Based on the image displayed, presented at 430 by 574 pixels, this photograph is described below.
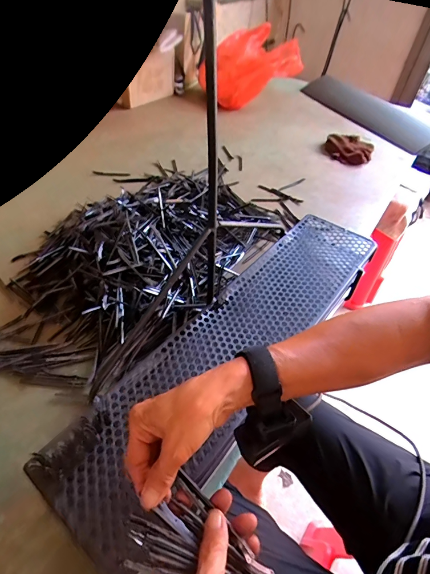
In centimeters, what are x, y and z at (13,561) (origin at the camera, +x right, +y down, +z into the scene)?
(-21.1, 28.7, 35.3)

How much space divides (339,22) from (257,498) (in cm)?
170.0

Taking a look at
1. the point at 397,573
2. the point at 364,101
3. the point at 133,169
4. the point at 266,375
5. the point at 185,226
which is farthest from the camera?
the point at 364,101

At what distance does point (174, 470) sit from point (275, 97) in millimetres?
1242

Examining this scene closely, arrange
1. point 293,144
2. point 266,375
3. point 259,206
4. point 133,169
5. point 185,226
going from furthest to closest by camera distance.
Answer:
point 293,144 → point 133,169 → point 259,206 → point 185,226 → point 266,375

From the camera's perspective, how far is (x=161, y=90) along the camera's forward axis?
1192mm

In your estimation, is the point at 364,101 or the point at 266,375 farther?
the point at 364,101

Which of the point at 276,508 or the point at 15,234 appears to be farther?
the point at 276,508

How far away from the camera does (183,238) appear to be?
25.43 inches

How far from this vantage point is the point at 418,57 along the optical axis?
1286 millimetres

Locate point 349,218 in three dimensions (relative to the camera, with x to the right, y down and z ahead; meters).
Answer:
(0.314, -0.161, 0.788)

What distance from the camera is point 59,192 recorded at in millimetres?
786

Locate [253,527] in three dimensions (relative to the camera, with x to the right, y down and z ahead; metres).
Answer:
(0.032, 0.197, 0.277)

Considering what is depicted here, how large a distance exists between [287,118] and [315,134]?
5.72 inches

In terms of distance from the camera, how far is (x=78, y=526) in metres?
0.312

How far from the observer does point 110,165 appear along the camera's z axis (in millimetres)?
884

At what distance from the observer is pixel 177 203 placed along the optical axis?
688 mm

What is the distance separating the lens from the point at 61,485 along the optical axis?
1.091 feet

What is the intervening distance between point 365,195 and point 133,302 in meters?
0.665

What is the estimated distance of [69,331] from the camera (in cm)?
54.5

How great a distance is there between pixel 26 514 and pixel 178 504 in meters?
0.218

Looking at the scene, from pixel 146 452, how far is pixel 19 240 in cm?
56.9

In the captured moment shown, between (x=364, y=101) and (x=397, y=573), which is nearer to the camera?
(x=397, y=573)
